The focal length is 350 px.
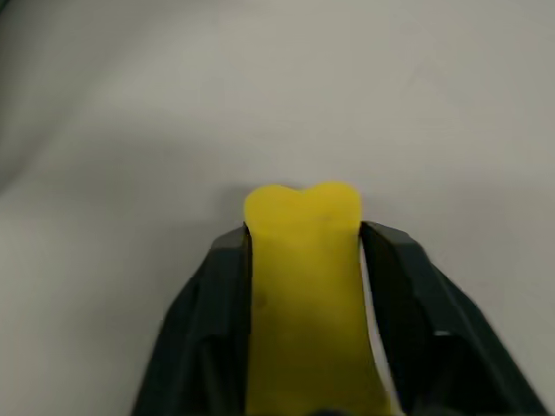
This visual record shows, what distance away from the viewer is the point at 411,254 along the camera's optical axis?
74 millimetres

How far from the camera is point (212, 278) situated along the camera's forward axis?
69 millimetres

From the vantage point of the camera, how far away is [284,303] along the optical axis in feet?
0.28

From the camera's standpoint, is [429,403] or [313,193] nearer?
[429,403]

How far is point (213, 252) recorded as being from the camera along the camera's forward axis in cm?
7.6

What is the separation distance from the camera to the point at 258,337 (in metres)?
0.08

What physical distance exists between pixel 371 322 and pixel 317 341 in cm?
2.4

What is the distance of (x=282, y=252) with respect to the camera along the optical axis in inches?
3.64

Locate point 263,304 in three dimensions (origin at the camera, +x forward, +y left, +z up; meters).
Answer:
(0.086, 0.003, -0.024)

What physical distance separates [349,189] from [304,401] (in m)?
0.06

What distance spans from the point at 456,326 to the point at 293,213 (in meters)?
0.05

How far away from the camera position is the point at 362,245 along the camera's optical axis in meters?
0.10

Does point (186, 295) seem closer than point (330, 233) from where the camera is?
Yes

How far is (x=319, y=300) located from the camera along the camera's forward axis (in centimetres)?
8.6

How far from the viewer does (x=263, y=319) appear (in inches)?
3.31

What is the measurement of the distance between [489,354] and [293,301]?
42 mm

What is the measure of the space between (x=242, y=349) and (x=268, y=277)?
0.079ft

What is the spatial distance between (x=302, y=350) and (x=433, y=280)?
0.109ft

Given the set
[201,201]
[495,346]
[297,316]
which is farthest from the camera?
[201,201]

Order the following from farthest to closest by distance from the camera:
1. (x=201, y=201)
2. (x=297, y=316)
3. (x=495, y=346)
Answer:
1. (x=201, y=201)
2. (x=297, y=316)
3. (x=495, y=346)

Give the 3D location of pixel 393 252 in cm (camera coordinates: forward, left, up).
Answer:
(7.6, -2.5, -1.0)

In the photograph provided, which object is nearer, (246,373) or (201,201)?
(246,373)

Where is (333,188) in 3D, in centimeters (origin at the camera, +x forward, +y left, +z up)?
(10.5, -1.7, 0.6)
